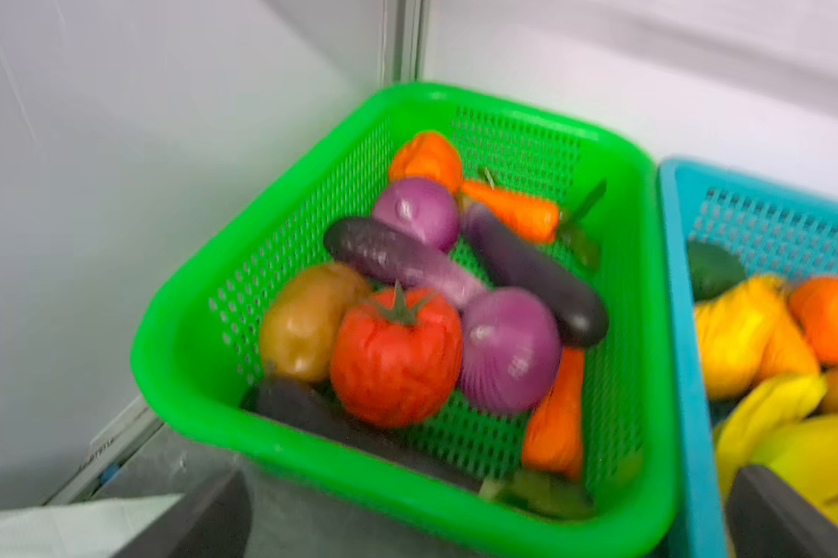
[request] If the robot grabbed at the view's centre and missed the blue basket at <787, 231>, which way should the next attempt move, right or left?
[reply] right
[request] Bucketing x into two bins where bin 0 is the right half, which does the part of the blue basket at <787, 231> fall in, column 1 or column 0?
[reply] column 0
